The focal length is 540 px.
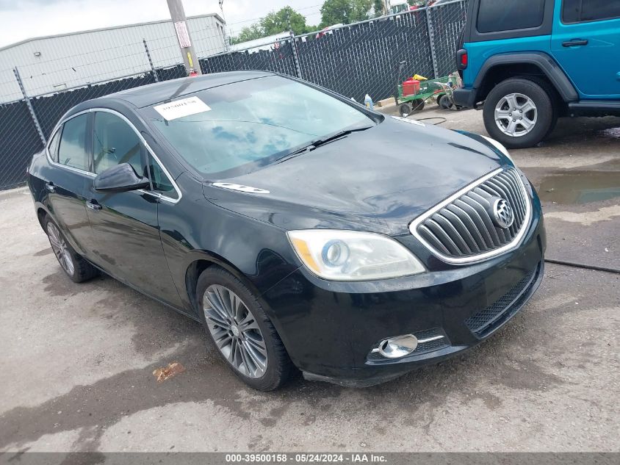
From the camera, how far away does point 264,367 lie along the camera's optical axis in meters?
2.93

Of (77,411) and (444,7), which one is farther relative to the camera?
(444,7)

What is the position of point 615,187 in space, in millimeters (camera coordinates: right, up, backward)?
(2792, 409, -4947)

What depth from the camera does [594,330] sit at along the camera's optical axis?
300 centimetres

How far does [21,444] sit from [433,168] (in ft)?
9.20

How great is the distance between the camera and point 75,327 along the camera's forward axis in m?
4.51

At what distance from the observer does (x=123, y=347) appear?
3.99 meters

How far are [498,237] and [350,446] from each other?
4.07 feet

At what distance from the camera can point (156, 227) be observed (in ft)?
10.8

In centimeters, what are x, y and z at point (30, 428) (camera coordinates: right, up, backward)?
(-167, -117, -324)

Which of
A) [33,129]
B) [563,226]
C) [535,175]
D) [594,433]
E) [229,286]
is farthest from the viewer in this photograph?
[33,129]

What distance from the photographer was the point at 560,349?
2901 millimetres

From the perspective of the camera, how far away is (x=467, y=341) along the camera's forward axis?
2.60 m

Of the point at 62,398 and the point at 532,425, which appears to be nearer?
the point at 532,425

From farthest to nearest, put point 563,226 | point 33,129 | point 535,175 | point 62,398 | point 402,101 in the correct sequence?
1. point 33,129
2. point 402,101
3. point 535,175
4. point 563,226
5. point 62,398

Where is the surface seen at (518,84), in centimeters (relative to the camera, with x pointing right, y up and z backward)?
(243, 172, -631)

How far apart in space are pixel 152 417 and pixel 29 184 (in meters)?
3.35

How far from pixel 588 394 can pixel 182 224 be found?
7.37ft

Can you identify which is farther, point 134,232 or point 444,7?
point 444,7

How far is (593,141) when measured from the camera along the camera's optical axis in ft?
21.2

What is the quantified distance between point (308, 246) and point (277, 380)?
829 mm

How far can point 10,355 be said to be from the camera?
4.25 meters

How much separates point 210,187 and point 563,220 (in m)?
3.09
